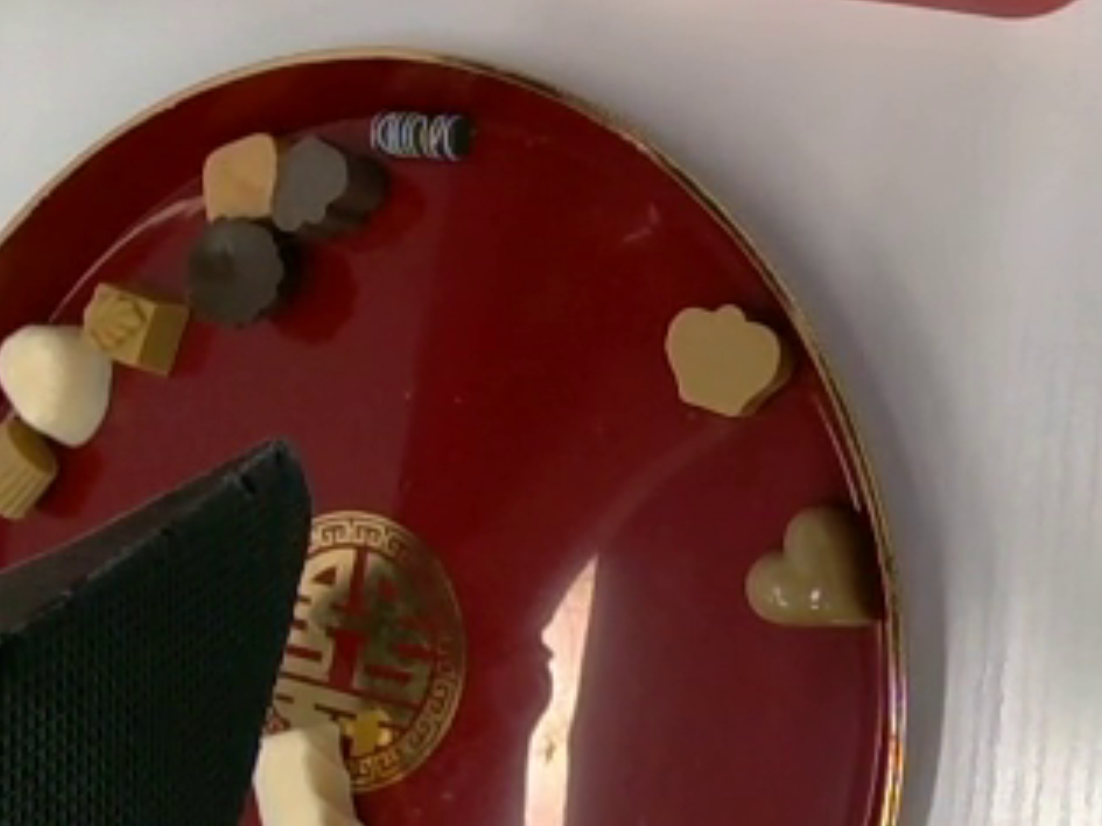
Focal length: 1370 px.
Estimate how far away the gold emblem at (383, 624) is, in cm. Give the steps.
True size ≈ 6.1 cm
Opposite edges: (350, 769), (406, 530)
Apparent size = √((406 - 350)² + (769 - 530)²) = 245 px
Depth = focal length · true size / apparent size = 1370 · 6.1 / 245 = 34.1 cm
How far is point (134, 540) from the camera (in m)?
0.11
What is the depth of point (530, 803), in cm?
32.7
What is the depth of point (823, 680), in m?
0.31
